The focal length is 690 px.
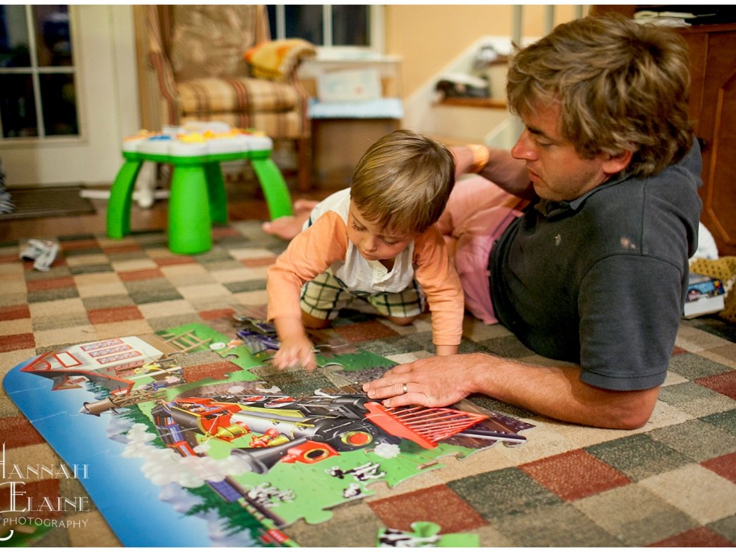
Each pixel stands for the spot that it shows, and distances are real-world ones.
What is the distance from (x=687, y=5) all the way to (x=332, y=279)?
1146 mm

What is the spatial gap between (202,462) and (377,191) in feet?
1.54

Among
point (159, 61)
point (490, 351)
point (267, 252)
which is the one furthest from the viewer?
point (159, 61)

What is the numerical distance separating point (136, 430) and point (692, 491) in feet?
2.55

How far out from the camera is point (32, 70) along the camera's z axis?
3.20 m

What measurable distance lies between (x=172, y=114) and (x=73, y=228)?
70 centimetres

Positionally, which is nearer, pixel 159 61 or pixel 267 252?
pixel 267 252

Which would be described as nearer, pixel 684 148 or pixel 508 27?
pixel 684 148

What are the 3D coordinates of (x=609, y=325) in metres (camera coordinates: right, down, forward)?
(0.33, 0.07, 0.94)

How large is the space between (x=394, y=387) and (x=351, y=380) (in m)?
0.11

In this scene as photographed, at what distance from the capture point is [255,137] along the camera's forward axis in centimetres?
223

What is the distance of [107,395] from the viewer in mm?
1125

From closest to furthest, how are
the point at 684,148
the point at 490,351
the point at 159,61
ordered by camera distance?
the point at 684,148, the point at 490,351, the point at 159,61

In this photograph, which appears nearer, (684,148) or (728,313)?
(684,148)

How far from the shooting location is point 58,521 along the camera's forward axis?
0.83 metres

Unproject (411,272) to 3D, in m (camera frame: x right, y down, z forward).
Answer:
(0.08, -0.01, 1.31)

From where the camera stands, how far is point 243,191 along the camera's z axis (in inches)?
126

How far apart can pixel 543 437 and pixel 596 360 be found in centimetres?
16

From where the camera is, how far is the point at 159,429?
40.0 inches

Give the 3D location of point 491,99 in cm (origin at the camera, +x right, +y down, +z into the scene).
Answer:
(63, -90, 351)

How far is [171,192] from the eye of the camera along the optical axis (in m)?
2.04

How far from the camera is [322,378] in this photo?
1218 millimetres

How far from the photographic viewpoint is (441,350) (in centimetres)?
124
